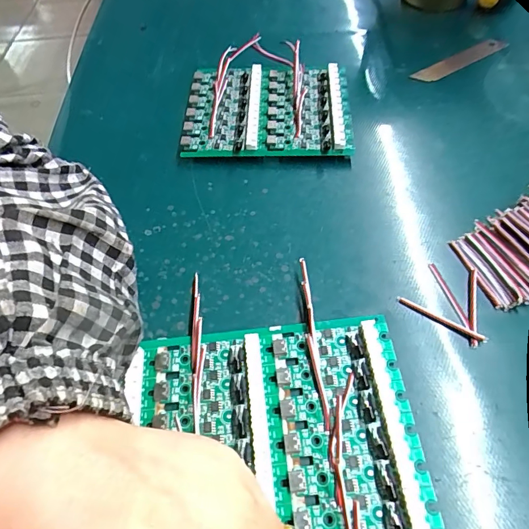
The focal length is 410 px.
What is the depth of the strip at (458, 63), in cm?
34.8
